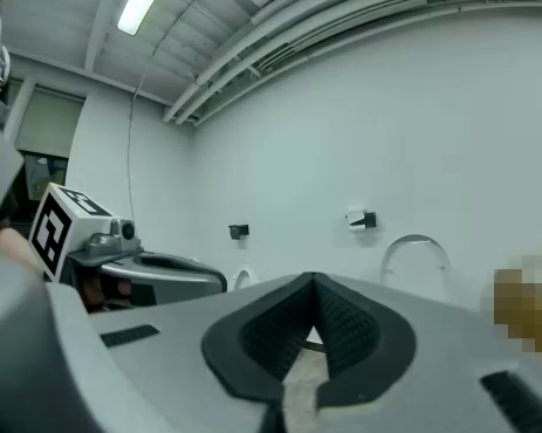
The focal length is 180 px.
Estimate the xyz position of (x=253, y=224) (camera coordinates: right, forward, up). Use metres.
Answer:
(-0.163, 1.677, -0.071)

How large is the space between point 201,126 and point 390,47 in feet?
8.16

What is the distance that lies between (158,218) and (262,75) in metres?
2.04

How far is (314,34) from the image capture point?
999mm

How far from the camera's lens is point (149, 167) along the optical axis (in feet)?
6.77

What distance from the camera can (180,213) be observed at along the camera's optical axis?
2.34m

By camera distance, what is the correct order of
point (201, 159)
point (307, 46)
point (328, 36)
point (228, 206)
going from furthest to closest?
1. point (201, 159)
2. point (228, 206)
3. point (307, 46)
4. point (328, 36)

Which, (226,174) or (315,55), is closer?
(315,55)

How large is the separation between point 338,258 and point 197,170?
2129 mm

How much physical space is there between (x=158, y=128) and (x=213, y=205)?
53.58 inches

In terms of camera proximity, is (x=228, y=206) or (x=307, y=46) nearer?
(x=307, y=46)

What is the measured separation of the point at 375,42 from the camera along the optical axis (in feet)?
2.66

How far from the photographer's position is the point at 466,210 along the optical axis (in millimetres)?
616

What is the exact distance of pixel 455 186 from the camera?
2.113 feet

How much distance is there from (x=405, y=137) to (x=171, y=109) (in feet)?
8.40

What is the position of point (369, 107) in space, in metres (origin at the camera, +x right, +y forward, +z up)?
(0.653, 0.931, 0.748)

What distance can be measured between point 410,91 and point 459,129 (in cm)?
41.4

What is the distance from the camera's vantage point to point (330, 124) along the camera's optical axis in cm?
113.0

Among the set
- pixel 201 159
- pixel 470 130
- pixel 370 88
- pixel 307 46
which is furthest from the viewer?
pixel 201 159

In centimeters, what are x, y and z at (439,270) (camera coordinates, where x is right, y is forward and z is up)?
(77.9, 60.6, -30.6)

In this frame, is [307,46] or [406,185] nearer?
[406,185]

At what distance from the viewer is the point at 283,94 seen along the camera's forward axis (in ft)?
4.60

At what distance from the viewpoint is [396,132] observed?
33.07 inches
